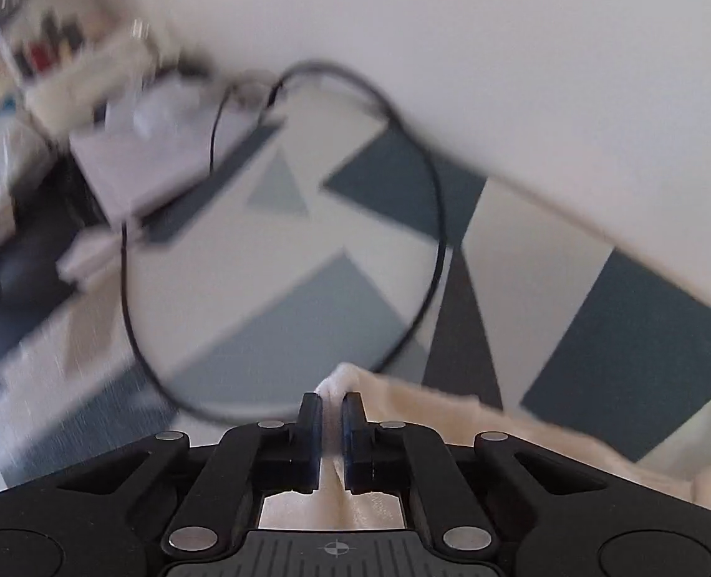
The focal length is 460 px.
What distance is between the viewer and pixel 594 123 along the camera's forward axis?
8.87 inches

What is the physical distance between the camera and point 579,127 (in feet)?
0.772

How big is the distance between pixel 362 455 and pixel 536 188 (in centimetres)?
21.7

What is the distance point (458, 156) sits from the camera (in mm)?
282

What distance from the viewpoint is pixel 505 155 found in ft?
0.902

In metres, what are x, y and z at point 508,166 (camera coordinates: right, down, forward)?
(0.094, -0.074, 0.269)

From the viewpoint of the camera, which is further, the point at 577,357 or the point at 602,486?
the point at 577,357

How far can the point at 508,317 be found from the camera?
0.215 meters

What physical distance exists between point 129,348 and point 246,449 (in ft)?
0.595

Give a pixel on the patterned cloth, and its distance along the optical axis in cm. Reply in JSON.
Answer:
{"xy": [291, 306], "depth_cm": 23.5}

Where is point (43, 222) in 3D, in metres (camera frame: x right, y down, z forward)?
(-0.245, -0.054, 0.306)

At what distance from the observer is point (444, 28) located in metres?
0.260

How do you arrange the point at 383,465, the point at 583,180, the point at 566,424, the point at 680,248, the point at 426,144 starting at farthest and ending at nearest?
the point at 426,144 → the point at 583,180 → the point at 680,248 → the point at 566,424 → the point at 383,465

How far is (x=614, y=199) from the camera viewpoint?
0.244 metres

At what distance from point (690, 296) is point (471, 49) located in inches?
7.62

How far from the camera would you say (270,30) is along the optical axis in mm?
361

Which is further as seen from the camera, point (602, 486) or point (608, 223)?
point (608, 223)

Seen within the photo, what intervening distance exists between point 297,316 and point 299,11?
0.267 m
